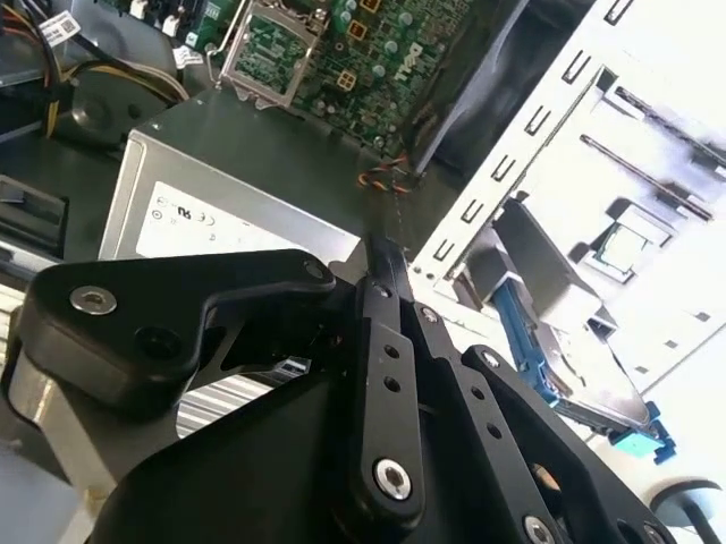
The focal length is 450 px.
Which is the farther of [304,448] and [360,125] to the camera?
[360,125]

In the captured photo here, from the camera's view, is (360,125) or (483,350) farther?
(360,125)

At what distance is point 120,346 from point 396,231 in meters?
0.19

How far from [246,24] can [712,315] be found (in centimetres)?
49.0

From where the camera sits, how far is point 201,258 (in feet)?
0.31

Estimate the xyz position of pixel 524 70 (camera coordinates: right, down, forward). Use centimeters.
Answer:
(6.6, -8.1, 18.0)

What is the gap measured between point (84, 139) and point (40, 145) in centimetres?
3.2

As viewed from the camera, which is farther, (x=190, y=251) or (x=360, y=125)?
(x=360, y=125)

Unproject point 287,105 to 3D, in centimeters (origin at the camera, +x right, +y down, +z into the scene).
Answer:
(-5.0, -11.1, 30.0)

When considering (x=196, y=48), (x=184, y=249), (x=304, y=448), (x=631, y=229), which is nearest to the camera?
(x=304, y=448)

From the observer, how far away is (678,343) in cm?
45.6

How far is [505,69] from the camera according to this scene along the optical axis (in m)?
0.18

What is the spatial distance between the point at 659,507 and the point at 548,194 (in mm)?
2242

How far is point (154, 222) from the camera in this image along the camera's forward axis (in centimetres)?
21.7

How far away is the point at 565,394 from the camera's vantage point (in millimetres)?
280

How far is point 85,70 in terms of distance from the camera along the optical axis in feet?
1.01

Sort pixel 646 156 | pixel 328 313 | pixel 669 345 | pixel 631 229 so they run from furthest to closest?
pixel 669 345 → pixel 631 229 → pixel 646 156 → pixel 328 313

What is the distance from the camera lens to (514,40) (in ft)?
0.58

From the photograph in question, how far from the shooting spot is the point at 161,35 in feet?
1.02

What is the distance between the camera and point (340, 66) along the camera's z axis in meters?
0.31

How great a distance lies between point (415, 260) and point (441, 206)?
0.03 metres

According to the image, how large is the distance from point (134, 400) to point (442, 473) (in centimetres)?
5.1

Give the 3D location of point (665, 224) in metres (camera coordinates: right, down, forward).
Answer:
(0.251, -0.038, 0.368)
